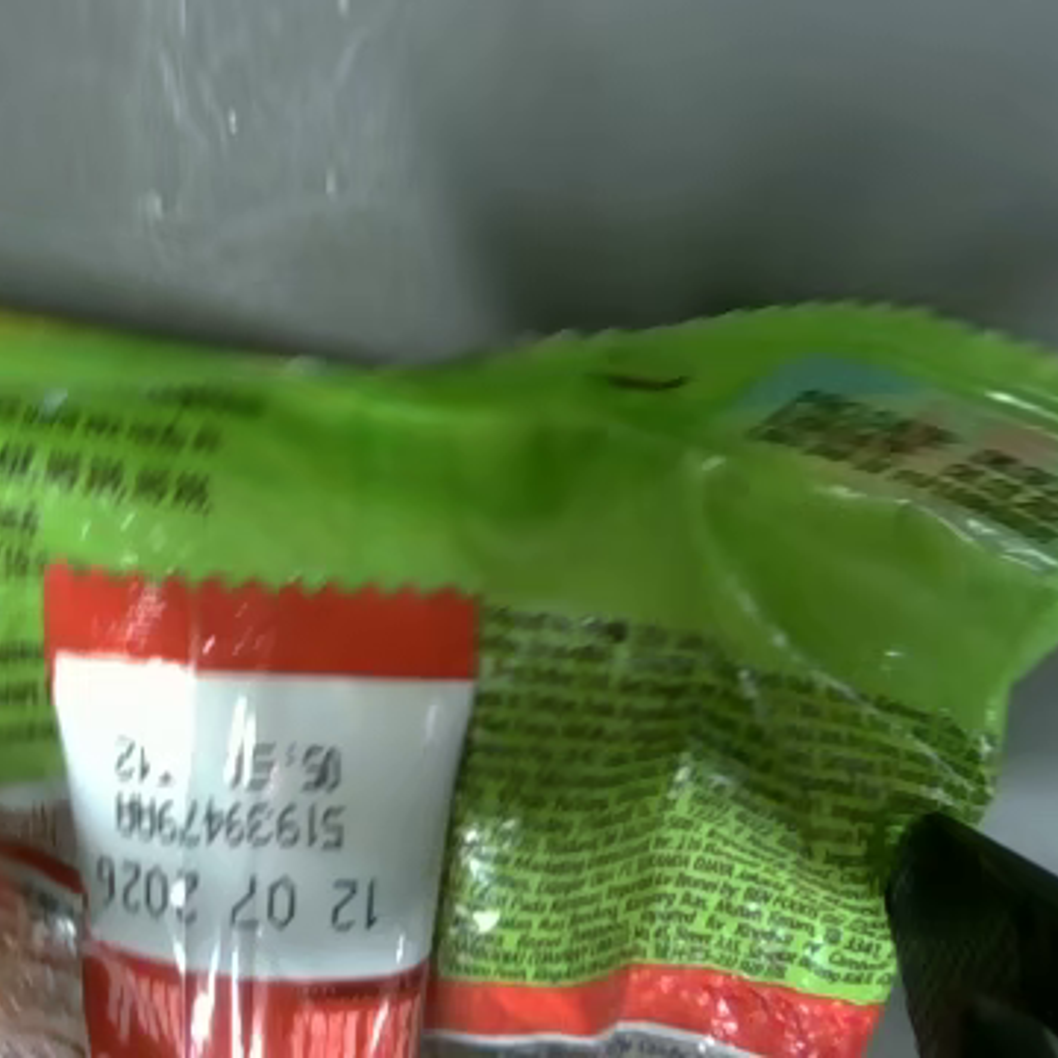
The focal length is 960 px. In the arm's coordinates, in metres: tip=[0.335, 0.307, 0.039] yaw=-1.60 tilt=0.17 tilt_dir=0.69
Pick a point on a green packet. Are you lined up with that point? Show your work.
Green packet: at (783, 515)
Spot straight below the gripper: (414, 868)
Offset right in the image ~ 0.033 m
Offset up in the image ~ 0.035 m
Image right, in the arm's axes = (cos(yaw), sin(yaw)) = (cos(-1.60), sin(-1.60)) = (-0.029, -1.000)
Image up, in the arm's axes = (-sin(yaw), cos(yaw)) = (1.000, -0.029)
Move = offset right * image right + offset up * image up = 0.033 * (-0.029, -1.000) + 0.035 * (1.000, -0.029) = (0.034, -0.034) m
Target = tip + move = (0.335, 0.307) + (0.034, -0.034) = (0.369, 0.273) m
Length of the move = sqrt(0.034**2 + (-0.034)**2) = 0.048 m
Lined up (within 0.02 m)? 0.048 >= 0.02, so no
